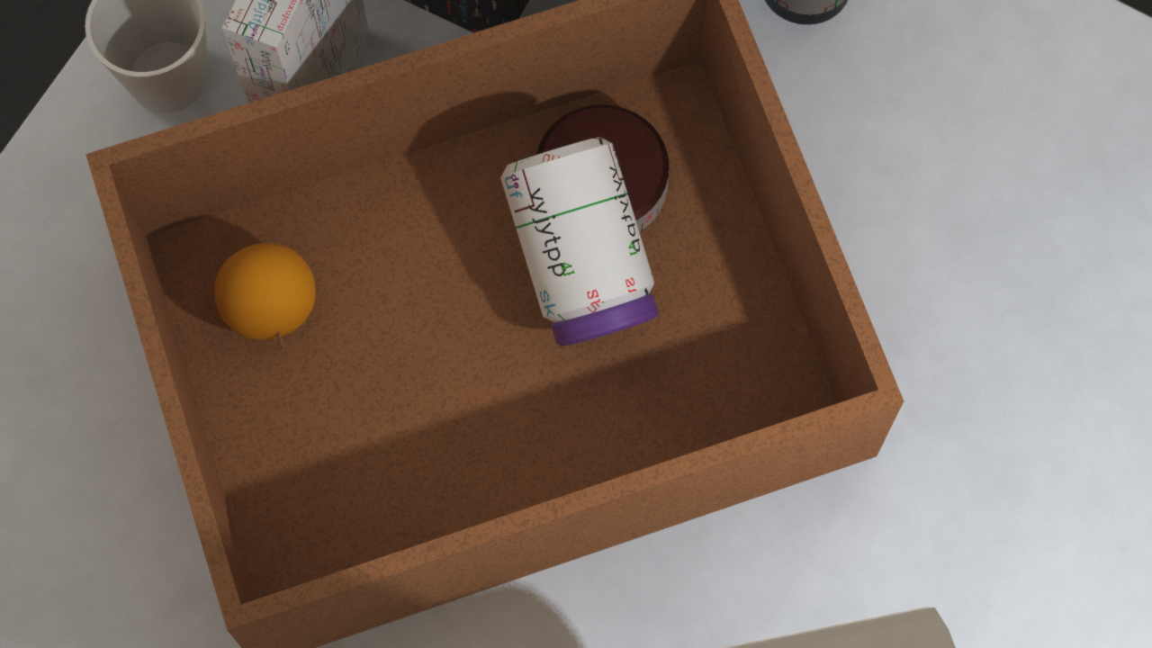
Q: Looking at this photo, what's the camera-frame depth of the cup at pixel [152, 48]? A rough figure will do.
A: 143 centimeters
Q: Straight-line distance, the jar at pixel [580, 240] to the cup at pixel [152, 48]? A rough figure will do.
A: 34 centimeters
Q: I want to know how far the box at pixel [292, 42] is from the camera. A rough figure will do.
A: 128 centimeters
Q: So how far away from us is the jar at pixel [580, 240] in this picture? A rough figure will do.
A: 128 centimeters
